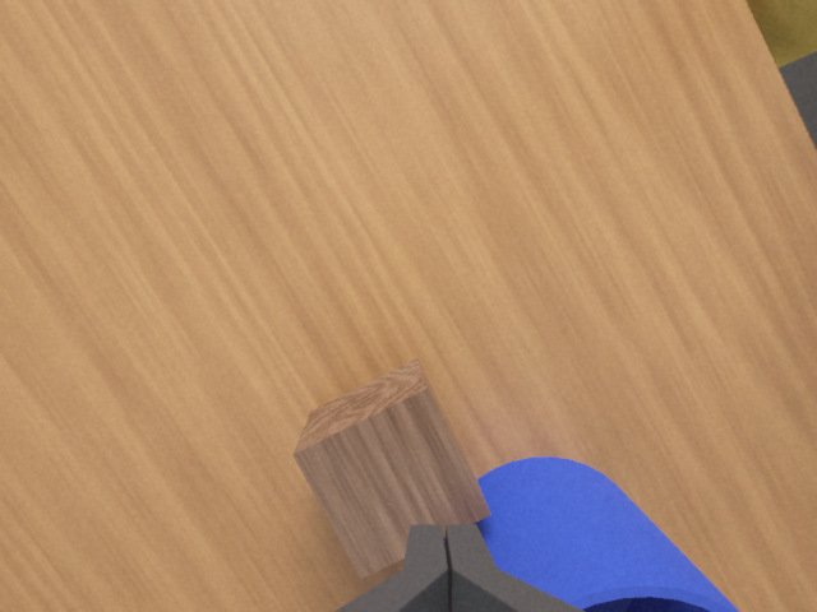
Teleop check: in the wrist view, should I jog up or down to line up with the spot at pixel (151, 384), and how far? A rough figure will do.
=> up by 2 centimetres
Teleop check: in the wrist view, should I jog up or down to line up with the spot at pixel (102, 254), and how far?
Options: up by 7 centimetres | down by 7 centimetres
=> up by 7 centimetres
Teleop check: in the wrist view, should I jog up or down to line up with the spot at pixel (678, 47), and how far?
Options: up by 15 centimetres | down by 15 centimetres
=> up by 15 centimetres
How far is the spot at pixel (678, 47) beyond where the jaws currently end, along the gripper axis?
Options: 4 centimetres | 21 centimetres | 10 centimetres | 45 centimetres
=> 10 centimetres
